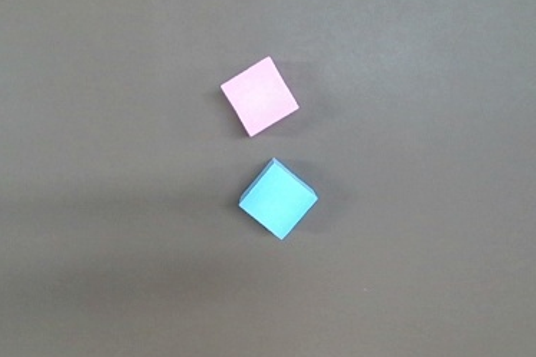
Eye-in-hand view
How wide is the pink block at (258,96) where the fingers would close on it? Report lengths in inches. 2.3
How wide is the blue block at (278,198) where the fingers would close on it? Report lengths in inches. 2.4
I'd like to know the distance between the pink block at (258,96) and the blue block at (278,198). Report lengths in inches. 4.3
